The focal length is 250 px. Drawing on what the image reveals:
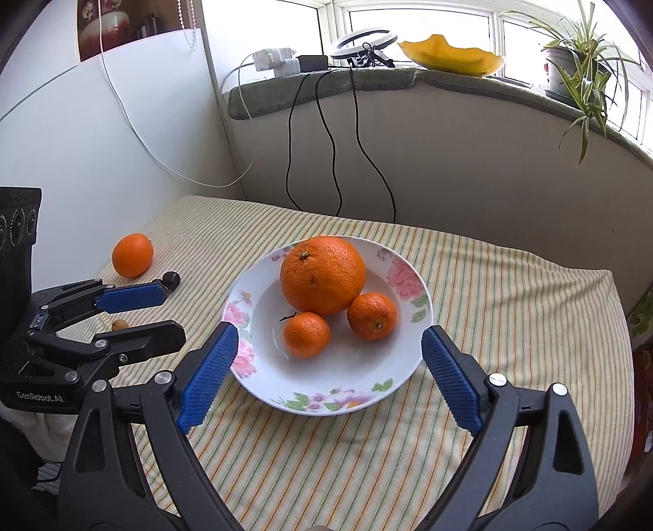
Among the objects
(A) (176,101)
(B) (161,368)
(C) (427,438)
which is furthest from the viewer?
(A) (176,101)

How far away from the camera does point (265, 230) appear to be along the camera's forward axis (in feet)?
1.138

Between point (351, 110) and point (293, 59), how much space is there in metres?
0.190

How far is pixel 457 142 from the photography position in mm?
342

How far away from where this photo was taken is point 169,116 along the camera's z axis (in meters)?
0.401

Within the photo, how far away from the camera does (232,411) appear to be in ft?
0.553

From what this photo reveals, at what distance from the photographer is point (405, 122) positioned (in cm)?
36.1

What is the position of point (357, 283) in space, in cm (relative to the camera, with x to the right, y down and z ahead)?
(2.4, 2.1, 20.4)

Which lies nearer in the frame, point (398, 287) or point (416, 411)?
point (416, 411)

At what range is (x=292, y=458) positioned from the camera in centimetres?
14.0

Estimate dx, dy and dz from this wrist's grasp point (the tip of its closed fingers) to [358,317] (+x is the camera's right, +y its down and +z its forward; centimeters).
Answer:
(2.2, 0.9, 5.9)

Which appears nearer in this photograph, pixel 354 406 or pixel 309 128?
pixel 354 406

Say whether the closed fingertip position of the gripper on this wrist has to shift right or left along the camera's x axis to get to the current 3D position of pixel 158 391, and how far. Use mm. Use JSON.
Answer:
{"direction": "left", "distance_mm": 55}

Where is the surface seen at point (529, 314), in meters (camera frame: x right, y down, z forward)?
(0.208, 0.058, 0.192)

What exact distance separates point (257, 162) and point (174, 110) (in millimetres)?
246

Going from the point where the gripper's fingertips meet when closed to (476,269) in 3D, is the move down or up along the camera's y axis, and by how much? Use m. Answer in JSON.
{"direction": "up", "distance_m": 0.024}

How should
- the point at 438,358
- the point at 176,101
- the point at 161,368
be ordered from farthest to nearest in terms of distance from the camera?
the point at 176,101
the point at 161,368
the point at 438,358

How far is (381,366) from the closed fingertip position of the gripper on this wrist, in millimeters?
75

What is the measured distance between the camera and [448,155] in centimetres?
36.5

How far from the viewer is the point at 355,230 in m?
0.324

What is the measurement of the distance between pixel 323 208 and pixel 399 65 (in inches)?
14.74

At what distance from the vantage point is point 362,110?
0.373 meters

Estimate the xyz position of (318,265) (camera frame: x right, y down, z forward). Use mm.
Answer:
(-7, 5, 197)

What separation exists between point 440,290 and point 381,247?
7.6 centimetres

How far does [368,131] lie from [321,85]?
121 mm

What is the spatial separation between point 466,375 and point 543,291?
0.235 m

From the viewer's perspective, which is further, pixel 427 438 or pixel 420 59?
pixel 420 59
